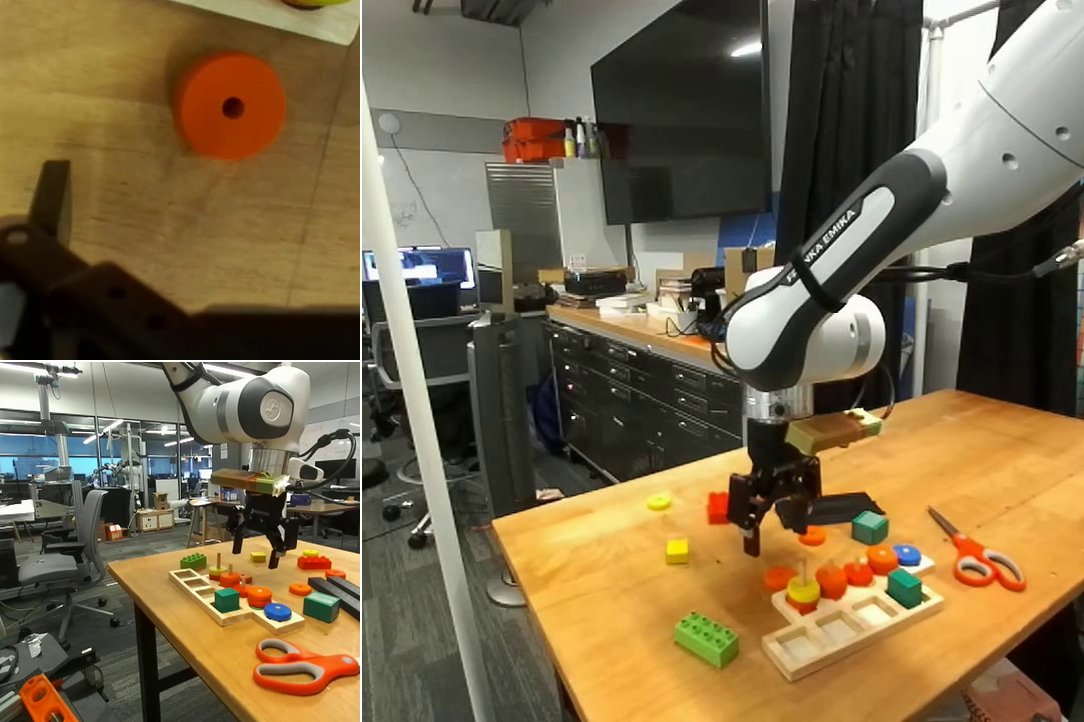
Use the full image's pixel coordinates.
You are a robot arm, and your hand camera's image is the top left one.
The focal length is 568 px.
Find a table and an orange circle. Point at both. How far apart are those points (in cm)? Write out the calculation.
Table: pixel (23, 57), depth ≈ 18.5 cm
Orange circle: pixel (231, 88), depth ≈ 18.4 cm
Gap across the image ≈ 6.9 cm
Depth gap = 18.5 − 18.4 = 0.1 cm
Total distance = √(gap across the image² + depth gap²) = √(6.9² + 0.1²) = 6.9 cm
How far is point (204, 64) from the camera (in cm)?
18.2
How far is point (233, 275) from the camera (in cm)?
21.3
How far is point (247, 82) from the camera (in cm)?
18.5
